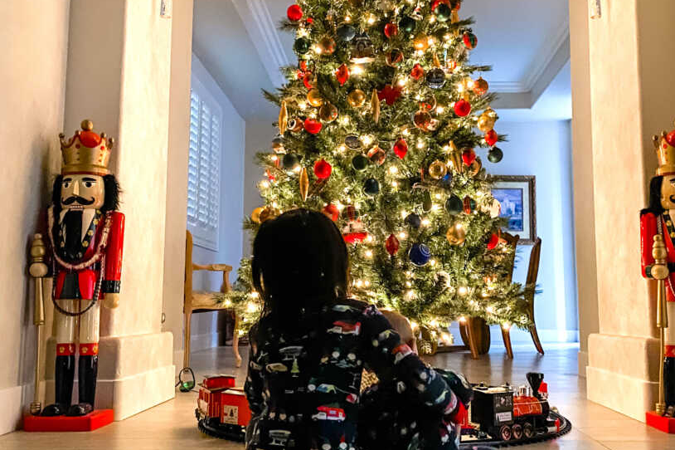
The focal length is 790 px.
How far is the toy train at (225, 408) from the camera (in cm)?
265.0
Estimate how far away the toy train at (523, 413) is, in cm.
252.1
